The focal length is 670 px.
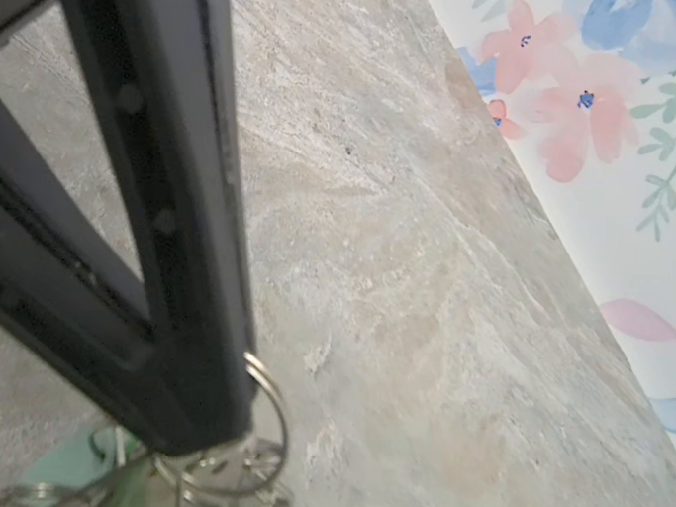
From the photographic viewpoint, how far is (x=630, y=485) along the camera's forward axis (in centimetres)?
48.8

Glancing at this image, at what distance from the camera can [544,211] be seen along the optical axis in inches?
23.21

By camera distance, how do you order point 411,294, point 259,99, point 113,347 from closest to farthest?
point 113,347
point 259,99
point 411,294

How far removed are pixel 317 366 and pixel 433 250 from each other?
14.5 centimetres

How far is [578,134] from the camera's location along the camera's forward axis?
59.6cm

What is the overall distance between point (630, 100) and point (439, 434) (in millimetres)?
333

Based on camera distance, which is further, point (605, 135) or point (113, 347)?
point (605, 135)

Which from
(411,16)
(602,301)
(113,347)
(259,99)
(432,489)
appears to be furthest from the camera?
(602,301)

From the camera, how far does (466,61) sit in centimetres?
63.5

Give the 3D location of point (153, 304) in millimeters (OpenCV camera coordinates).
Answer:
(-23, 6, 81)

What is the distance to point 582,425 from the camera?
1.566 feet

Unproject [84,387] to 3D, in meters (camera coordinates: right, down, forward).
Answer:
(-0.035, 0.017, 0.088)

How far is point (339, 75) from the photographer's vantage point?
0.44 m

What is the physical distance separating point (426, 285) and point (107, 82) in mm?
358

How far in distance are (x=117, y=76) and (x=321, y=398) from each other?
0.26 m

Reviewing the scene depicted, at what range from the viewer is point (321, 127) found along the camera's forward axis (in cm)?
40.1

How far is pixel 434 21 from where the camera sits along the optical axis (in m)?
0.60

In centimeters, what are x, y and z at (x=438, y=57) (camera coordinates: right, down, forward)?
(7.7, -15.2, 57.0)

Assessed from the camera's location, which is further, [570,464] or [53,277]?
[570,464]

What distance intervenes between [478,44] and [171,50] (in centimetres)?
59.9

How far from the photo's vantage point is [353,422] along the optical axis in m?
0.32

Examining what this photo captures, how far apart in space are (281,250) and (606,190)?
35.4cm

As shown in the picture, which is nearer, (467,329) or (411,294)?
(411,294)
